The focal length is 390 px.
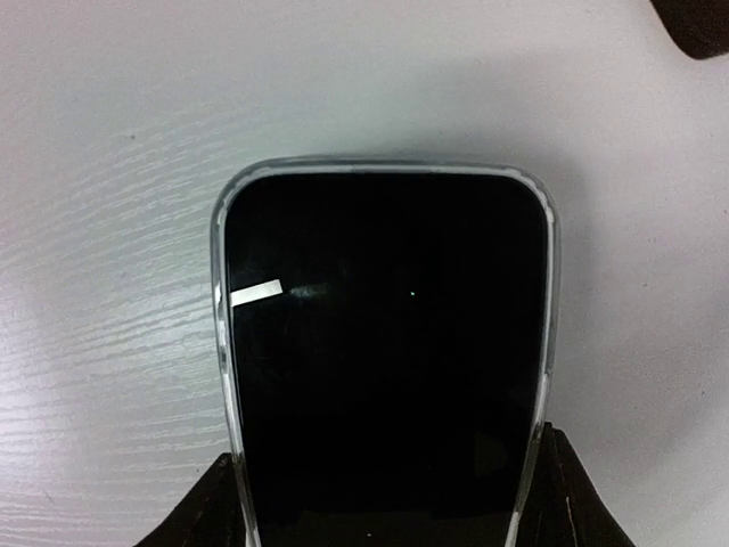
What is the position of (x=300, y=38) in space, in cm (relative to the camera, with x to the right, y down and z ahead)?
(-1.4, -5.8, 8.4)

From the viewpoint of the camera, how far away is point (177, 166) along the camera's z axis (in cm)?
8.7

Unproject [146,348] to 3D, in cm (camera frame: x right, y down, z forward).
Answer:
(-5.5, 1.9, 9.1)

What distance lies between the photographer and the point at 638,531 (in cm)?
10.3

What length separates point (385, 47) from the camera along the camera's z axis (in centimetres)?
8.4

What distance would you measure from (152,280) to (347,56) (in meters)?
0.07

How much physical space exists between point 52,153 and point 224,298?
70 millimetres

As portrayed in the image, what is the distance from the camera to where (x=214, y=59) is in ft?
0.28

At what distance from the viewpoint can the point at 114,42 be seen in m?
0.08

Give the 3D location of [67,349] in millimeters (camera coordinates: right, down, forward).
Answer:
(-84, 22, 91)

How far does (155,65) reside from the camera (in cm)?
8.4

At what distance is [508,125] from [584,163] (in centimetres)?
2.4

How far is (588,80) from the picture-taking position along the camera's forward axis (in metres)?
0.09

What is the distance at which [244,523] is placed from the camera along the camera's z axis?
0.09 meters

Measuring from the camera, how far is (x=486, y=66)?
0.280 ft

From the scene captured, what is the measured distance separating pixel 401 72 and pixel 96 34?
0.09 m

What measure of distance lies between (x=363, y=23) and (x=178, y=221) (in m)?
0.07

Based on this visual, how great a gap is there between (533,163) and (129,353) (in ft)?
0.38
